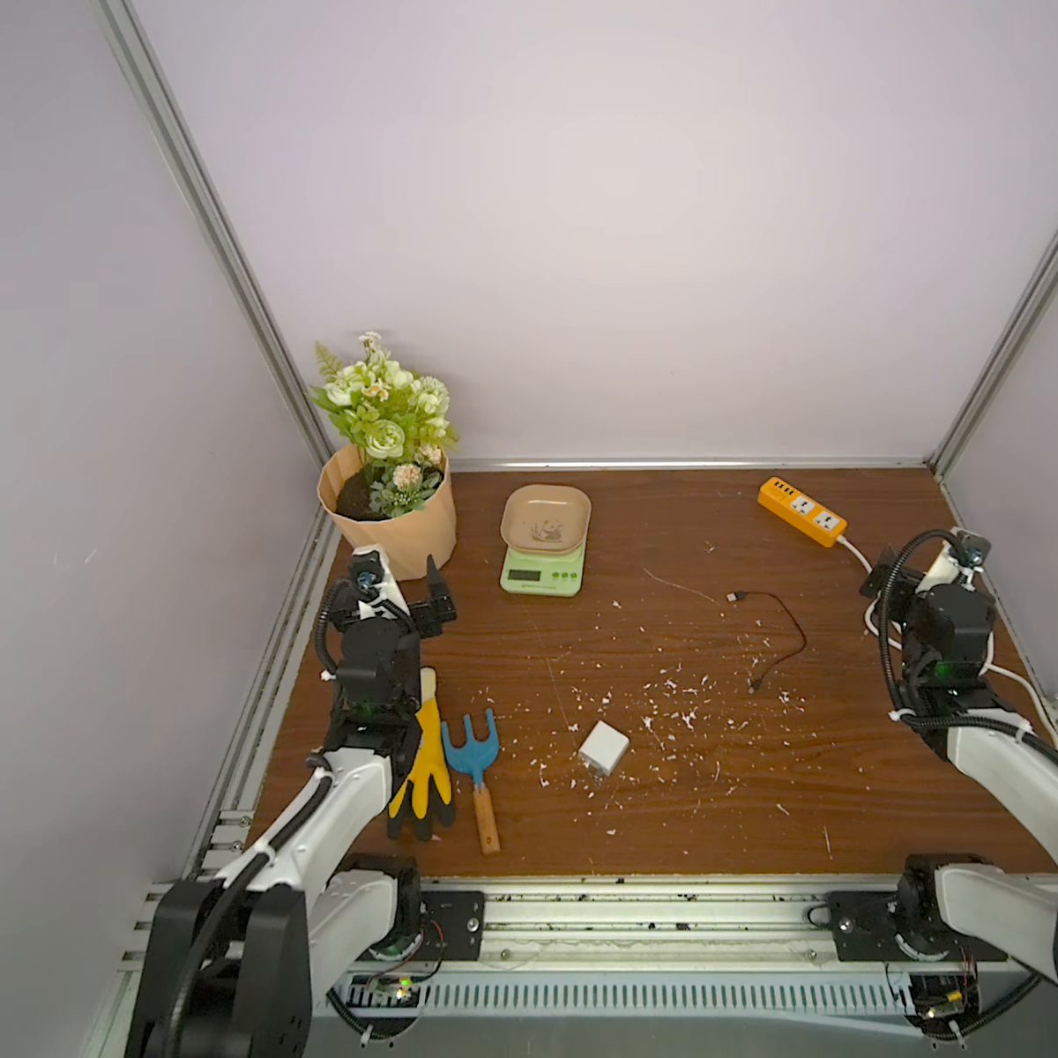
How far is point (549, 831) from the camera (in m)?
0.82
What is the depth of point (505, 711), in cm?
92.1
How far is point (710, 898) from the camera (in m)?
0.78
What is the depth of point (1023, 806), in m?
0.52
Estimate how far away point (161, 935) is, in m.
0.42
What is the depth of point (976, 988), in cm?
71.2
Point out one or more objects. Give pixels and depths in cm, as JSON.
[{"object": "green white artificial flowers", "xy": [399, 431], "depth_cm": 91.4}, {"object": "green electronic scale", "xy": [525, 573], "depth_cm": 106.3}, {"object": "beige panda bowl", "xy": [537, 519], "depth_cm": 110.3}, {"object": "blue garden fork", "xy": [472, 753], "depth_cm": 87.2}]
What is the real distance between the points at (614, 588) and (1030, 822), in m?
0.64
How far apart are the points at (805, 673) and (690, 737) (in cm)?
21.2
